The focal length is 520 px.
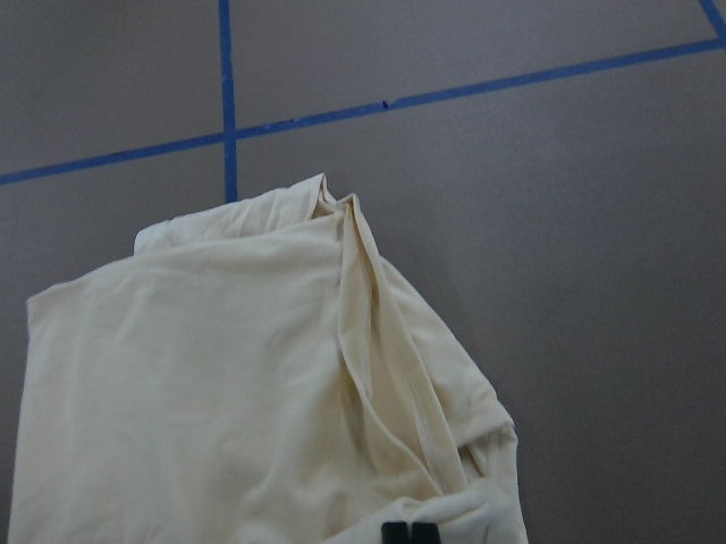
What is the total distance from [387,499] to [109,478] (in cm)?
16.5

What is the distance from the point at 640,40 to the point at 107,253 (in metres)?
0.443

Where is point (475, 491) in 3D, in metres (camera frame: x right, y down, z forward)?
(0.060, 0.118, 0.280)

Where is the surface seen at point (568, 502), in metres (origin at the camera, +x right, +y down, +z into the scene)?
(0.113, 0.129, 0.290)

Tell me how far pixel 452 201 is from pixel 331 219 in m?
0.089

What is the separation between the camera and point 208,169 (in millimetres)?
413

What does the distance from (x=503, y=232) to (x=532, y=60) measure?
15.6 cm

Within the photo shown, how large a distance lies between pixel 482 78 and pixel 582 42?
85mm

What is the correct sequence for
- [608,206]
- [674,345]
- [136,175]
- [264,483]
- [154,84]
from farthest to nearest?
[154,84]
[136,175]
[608,206]
[674,345]
[264,483]

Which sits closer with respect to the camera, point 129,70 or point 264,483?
point 264,483

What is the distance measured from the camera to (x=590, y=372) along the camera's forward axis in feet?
1.038

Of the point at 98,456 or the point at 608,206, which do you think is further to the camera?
the point at 608,206

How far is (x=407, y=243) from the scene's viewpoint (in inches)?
14.41

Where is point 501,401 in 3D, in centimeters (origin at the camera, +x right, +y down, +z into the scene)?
(8.3, 7.9, 31.6)

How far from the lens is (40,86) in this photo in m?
0.475

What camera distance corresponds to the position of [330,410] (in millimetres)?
309

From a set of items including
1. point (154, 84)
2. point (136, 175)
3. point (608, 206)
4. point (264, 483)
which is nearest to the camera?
point (264, 483)

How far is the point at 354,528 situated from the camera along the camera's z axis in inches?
10.07

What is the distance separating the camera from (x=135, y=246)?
1.217ft

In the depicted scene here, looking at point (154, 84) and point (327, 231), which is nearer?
point (327, 231)

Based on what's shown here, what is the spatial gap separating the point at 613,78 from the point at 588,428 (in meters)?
0.264

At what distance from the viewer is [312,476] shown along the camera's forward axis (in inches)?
11.59

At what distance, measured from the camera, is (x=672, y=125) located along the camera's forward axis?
1.237 feet
